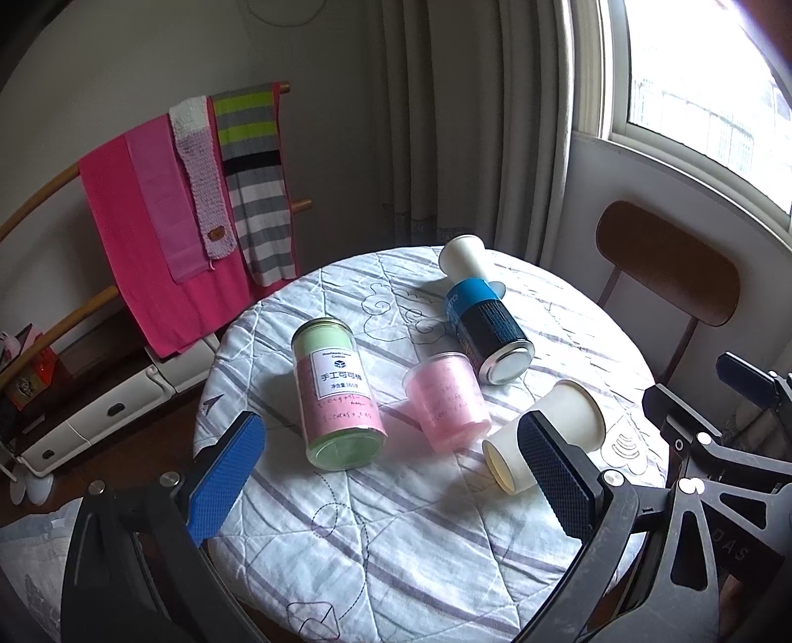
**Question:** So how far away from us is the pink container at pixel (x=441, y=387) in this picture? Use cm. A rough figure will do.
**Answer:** 25 centimeters, roughly.

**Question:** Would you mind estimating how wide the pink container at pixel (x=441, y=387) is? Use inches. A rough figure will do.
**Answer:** Somewhere near 2 inches.

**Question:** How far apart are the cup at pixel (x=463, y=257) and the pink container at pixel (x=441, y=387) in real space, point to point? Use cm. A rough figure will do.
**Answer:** Around 21 centimeters.

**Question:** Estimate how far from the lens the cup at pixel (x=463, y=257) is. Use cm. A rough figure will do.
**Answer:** About 40 centimeters from the camera.

